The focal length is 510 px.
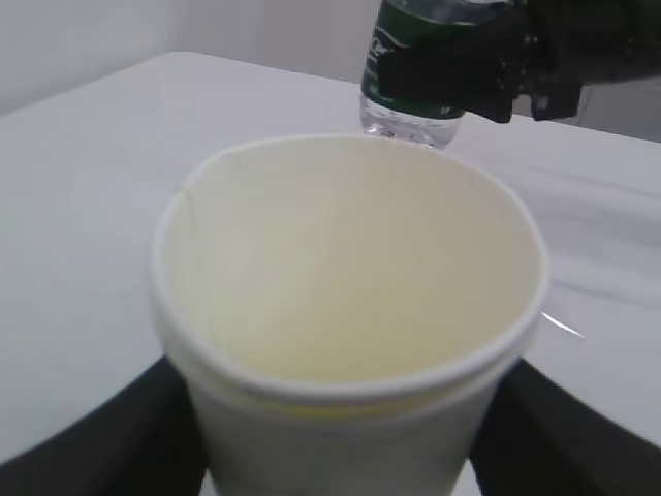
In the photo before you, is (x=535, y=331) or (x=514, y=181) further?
(x=514, y=181)

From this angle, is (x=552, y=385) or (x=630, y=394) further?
(x=630, y=394)

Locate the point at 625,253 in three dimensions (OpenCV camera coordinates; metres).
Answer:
(0.200, 0.015, 0.347)

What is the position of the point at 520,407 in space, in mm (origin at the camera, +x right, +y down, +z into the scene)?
(31, 29, 85)

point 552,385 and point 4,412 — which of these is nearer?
point 552,385

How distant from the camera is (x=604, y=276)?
0.322 meters

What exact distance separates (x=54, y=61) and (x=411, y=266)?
45.8 cm

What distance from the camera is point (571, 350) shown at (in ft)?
0.862

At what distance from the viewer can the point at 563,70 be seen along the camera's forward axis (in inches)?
9.99

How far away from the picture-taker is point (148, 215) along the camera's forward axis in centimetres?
32.3

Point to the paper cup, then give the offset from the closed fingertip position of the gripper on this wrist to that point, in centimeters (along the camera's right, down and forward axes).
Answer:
(346,310), offset (0.2, -1.0, 2.0)

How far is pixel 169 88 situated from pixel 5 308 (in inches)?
13.13

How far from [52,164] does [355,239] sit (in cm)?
31.6

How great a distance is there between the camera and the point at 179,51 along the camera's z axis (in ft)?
2.071

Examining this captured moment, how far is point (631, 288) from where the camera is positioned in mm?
314

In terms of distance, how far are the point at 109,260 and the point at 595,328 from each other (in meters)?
0.268

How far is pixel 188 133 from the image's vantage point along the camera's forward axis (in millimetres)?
435

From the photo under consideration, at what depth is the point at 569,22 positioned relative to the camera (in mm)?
247
